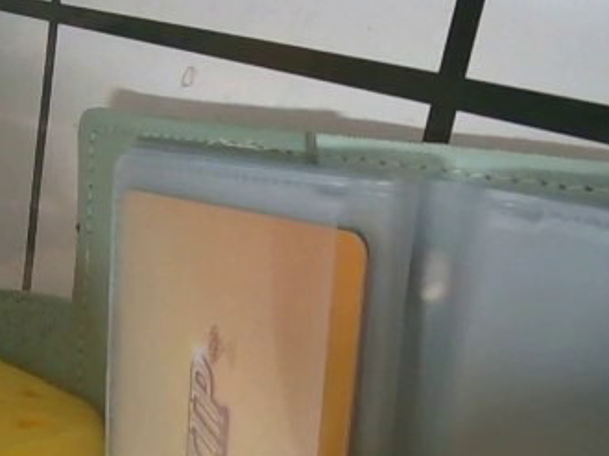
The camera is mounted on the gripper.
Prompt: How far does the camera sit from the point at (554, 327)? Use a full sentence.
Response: Along the camera's viewing axis, the point at (554, 327) is 7.4 centimeters out.

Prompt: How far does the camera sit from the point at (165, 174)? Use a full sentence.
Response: Along the camera's viewing axis, the point at (165, 174) is 11.5 centimeters out.

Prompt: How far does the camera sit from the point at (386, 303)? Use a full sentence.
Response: Along the camera's viewing axis, the point at (386, 303) is 8.8 centimeters out.

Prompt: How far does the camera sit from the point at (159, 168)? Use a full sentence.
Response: Along the camera's viewing axis, the point at (159, 168) is 11.6 centimeters out.

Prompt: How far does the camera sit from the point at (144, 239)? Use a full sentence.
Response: Along the camera's viewing axis, the point at (144, 239) is 11.9 centimeters out.

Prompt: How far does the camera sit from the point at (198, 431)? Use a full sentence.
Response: Along the camera's viewing axis, the point at (198, 431) is 11.1 centimeters out.

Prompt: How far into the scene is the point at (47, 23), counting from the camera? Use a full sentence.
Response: Relative to the camera, the point at (47, 23) sits at a depth of 15.9 centimeters.

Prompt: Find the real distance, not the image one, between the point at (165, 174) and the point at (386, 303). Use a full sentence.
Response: The real-world distance between the point at (165, 174) and the point at (386, 303) is approximately 4.5 centimeters.

